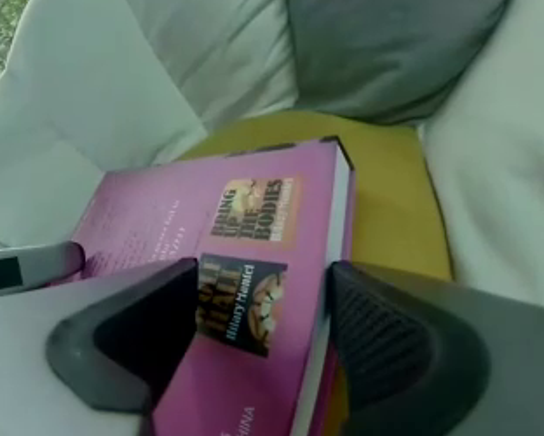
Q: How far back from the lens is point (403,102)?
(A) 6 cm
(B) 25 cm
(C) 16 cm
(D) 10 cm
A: (C)
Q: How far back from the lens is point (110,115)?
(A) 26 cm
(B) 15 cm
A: (A)
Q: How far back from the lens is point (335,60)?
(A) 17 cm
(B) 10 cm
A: (A)
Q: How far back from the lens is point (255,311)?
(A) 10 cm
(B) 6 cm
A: (A)
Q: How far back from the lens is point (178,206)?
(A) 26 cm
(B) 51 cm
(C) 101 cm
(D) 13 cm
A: (D)
